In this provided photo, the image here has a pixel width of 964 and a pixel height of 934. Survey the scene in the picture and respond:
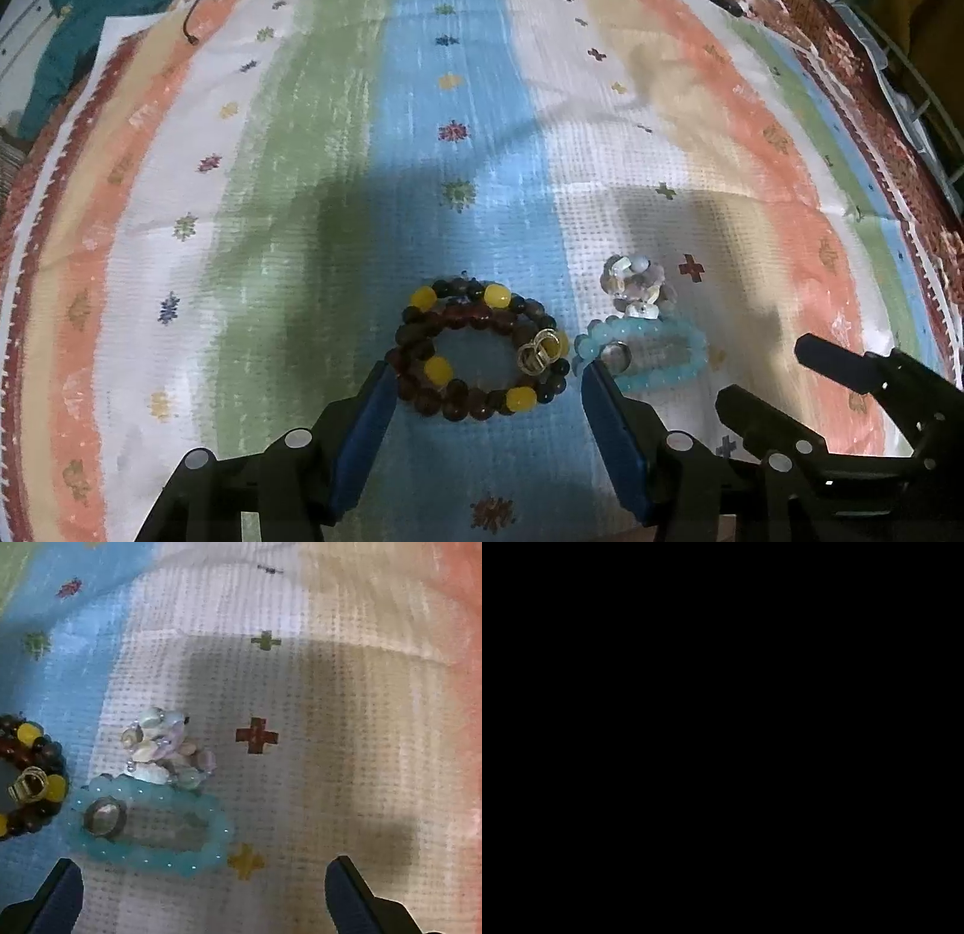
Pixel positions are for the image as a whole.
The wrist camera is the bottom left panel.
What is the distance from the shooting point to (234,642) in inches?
8.53

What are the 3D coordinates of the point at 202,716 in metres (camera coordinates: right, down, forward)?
(-0.019, -0.011, 0.199)

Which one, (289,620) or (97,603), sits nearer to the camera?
(289,620)

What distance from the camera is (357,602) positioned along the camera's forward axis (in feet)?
0.74

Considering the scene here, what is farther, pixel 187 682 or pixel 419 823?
pixel 187 682

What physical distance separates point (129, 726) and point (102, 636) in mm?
67

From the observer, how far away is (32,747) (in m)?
0.20

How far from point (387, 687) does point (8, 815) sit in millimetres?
206

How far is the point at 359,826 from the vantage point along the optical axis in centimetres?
17.1

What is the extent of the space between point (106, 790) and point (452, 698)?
0.19 meters

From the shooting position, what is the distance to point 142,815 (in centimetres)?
17.8

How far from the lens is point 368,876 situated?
16.1cm

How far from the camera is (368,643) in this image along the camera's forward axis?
212 mm

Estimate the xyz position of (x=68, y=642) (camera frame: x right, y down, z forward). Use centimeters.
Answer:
(-10.6, -6.1, 22.9)

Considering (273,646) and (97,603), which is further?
(97,603)

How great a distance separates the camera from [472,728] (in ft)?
0.62

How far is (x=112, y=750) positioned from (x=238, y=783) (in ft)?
0.22
